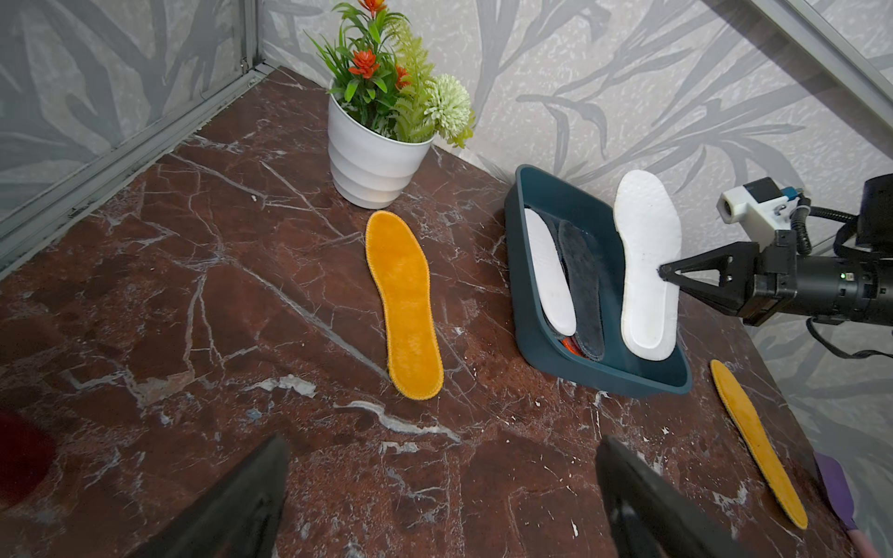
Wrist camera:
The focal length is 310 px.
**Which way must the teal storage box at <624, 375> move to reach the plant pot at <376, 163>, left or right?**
left

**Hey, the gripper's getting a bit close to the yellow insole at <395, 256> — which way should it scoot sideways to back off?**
right

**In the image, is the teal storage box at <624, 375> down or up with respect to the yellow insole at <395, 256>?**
down

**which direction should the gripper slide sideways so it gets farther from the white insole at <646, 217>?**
left

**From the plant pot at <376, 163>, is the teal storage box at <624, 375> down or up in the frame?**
down

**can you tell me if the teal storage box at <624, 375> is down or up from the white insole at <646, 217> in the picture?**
down

